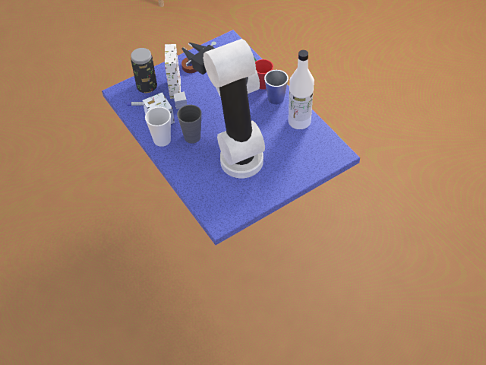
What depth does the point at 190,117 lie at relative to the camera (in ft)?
7.417

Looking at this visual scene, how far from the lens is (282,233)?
2957mm

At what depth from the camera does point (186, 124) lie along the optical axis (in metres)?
2.186

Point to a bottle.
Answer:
(301, 94)

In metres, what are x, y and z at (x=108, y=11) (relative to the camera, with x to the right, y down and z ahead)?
(-0.739, -0.941, 3.848)

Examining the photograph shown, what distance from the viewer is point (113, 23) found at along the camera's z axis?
3.786 meters

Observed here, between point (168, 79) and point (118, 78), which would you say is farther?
point (118, 78)

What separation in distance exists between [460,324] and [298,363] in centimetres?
64.8

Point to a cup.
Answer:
[190, 122]

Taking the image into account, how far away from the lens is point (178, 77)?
2332 millimetres

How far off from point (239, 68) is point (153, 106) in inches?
18.47

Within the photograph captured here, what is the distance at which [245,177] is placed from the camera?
7.152 feet

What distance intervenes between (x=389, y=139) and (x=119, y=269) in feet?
4.494

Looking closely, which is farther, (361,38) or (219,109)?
(361,38)

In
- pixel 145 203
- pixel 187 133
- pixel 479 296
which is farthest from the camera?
pixel 145 203

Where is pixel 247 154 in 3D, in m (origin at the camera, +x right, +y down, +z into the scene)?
(0.015, -0.084, 2.120)

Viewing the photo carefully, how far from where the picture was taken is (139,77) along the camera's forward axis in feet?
7.713

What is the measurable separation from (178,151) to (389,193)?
3.883ft

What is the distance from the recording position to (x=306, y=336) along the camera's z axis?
2677mm
